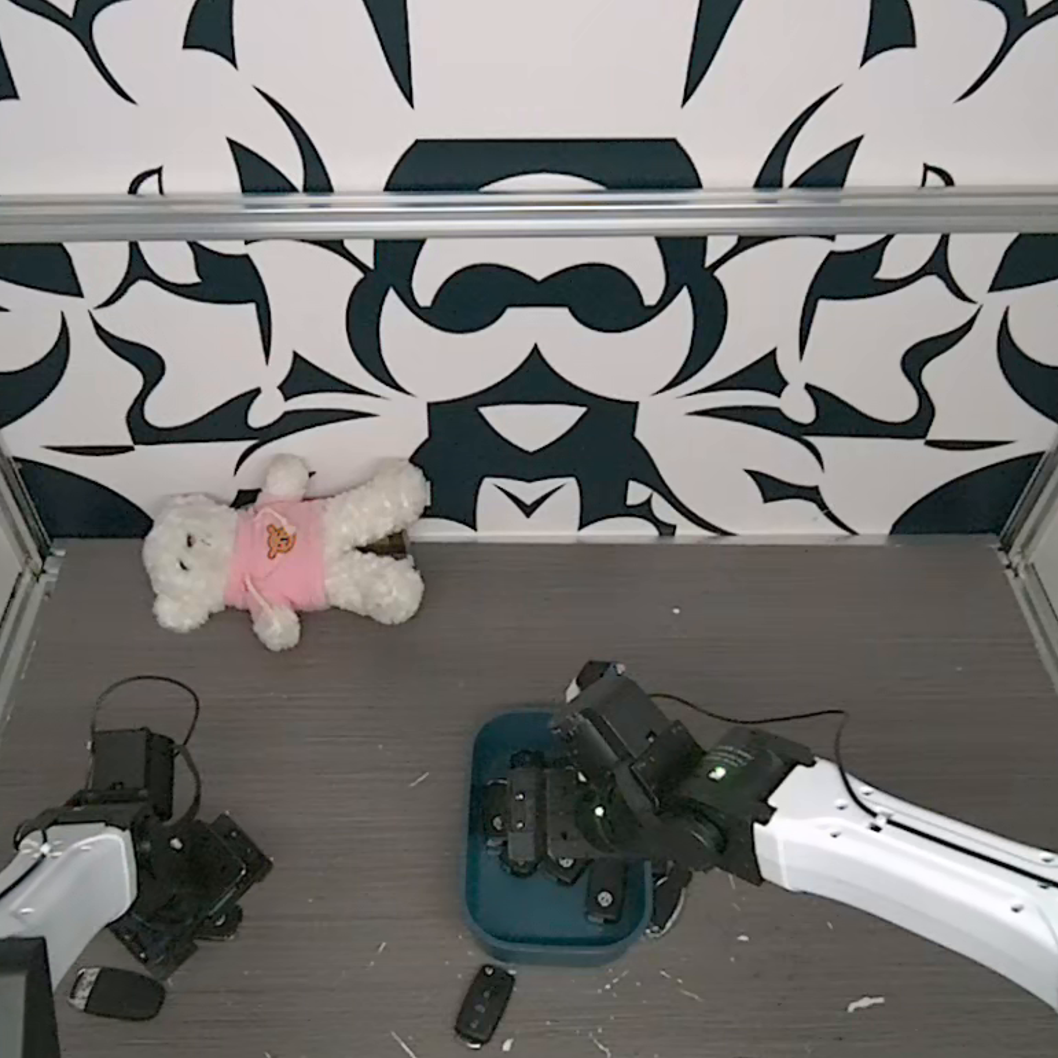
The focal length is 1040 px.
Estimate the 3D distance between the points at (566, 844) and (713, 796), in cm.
18.0
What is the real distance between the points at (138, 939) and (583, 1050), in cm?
37.4
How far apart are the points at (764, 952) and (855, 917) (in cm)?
37.0
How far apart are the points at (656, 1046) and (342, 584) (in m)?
0.542
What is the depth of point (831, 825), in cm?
55.2
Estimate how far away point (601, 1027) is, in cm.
87.3
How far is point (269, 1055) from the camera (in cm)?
85.8
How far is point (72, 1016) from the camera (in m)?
0.877
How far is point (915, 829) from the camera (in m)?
0.533
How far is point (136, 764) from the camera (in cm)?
75.3
